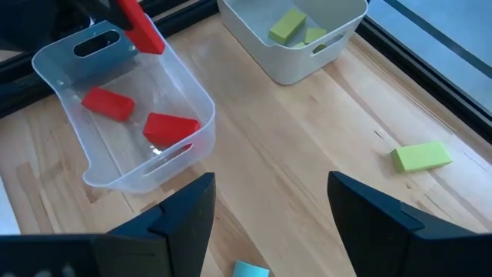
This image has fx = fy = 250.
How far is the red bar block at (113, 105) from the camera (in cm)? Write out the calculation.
Real size ≈ 6.7 cm
Edges: (86, 95), (132, 112)
Size in the image = √((132 - 86)² + (112 - 95)²) = 49 px
Distance from the camera = focal length × real size / size in the image = 250 × 6.7 / 49 = 34.2 cm
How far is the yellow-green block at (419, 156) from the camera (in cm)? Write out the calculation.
Real size ≈ 6.4 cm
Edges: (394, 161), (447, 152)
Size in the image = √((447 - 394)² + (161 - 152)²) = 54 px
Distance from the camera = focal length × real size / size in the image = 250 × 6.4 / 54 = 29.6 cm
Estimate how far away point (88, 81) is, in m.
0.344
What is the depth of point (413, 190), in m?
0.301
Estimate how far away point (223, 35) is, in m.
0.402
